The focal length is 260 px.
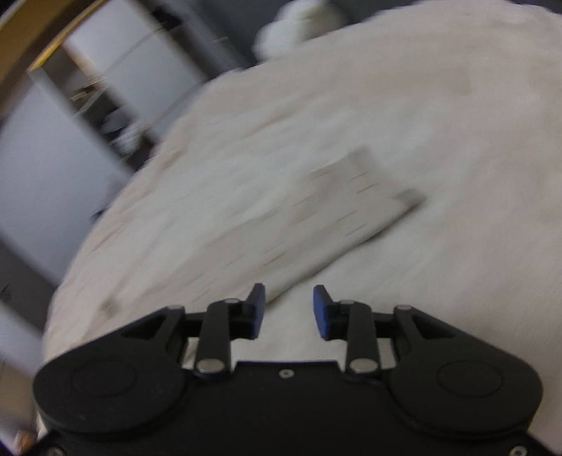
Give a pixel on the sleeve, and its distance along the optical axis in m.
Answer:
(316, 210), 0.255 m

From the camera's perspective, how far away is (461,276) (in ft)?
0.478

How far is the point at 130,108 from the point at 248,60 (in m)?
1.005

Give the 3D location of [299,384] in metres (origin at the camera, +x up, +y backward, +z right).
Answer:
(-0.034, -0.051, 0.002)

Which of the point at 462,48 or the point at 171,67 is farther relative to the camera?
the point at 171,67

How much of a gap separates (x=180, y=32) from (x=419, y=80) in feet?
7.399

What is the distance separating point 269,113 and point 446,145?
358 mm

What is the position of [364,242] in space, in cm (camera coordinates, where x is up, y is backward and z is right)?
(-1.0, -20.7, 6.2)

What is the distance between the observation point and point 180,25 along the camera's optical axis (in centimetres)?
152.1

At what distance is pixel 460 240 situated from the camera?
0.160 m

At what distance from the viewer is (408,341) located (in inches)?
2.59

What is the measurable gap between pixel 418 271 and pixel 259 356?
139 mm

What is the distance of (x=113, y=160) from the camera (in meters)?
1.712

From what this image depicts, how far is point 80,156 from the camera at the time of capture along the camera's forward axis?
5.403ft

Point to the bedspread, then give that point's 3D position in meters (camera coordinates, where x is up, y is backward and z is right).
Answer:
(457, 140), at (0.086, -0.200, 0.161)

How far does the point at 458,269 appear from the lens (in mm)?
150

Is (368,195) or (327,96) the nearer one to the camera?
(368,195)

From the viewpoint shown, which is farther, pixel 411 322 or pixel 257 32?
pixel 257 32

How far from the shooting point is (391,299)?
0.167 meters
